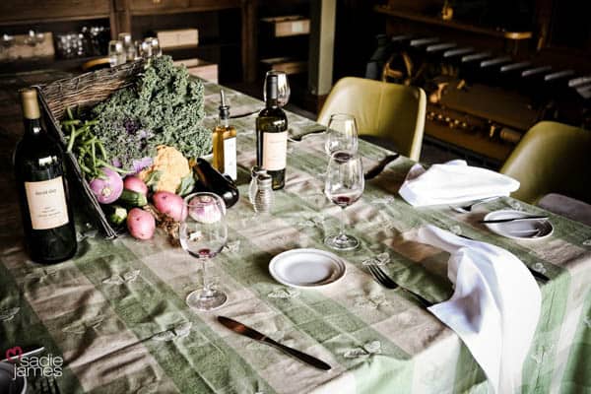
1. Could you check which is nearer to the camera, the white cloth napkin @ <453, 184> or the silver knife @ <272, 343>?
the silver knife
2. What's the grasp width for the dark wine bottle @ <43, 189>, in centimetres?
8 cm
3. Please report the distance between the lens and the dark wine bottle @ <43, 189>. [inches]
64 in
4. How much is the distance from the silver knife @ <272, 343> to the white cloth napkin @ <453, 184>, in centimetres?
69 cm
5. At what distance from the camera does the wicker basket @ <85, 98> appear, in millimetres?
1867 mm
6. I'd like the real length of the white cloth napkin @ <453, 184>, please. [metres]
0.25 m
